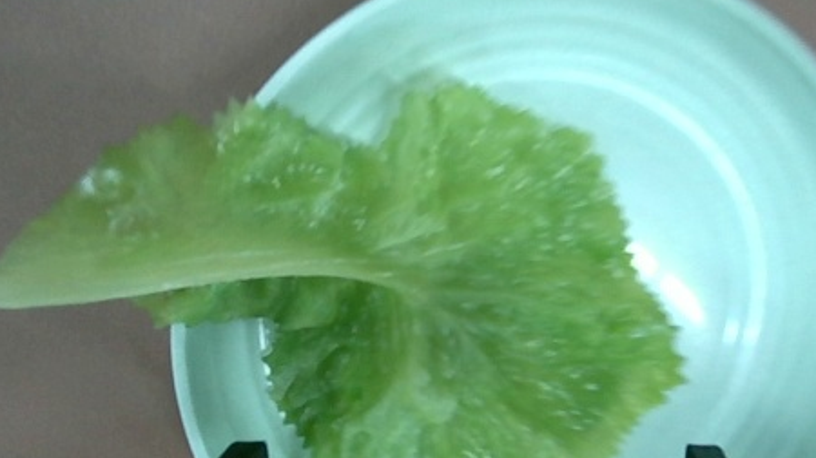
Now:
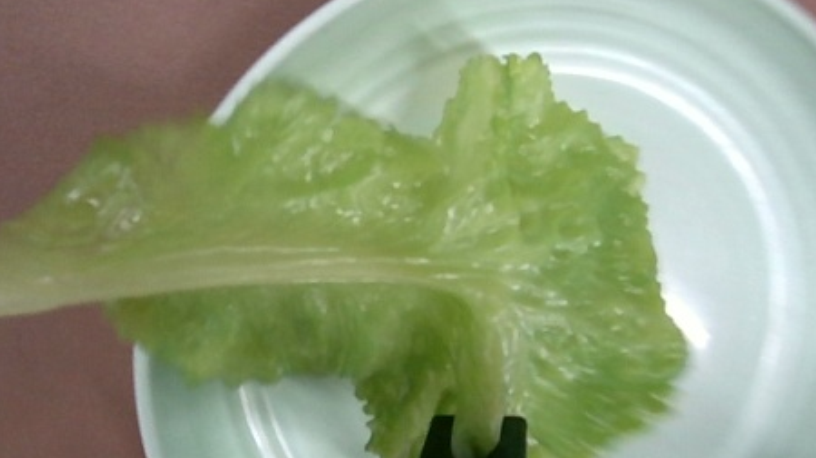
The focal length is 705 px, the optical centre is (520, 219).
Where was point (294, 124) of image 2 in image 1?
moved
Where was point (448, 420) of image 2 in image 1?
moved
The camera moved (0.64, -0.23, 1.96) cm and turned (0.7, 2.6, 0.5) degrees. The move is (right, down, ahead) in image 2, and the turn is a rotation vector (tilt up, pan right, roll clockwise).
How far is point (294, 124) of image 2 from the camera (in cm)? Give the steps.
In image 1: it moved, so can't triangulate
Estimated depth ≈ 15.6 cm
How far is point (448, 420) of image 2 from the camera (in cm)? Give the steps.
In image 1: it moved, so can't triangulate
Estimated depth ≈ 15.8 cm
